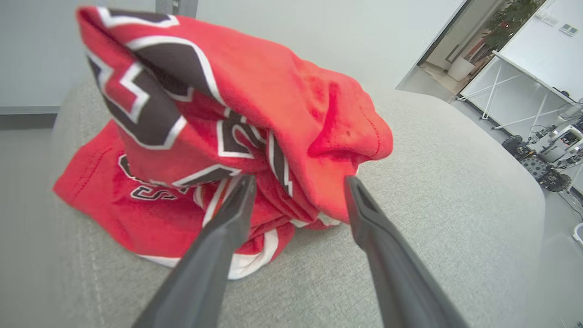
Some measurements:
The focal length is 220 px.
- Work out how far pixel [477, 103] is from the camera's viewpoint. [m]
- 3.107 meters
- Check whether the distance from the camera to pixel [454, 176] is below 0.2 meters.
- no
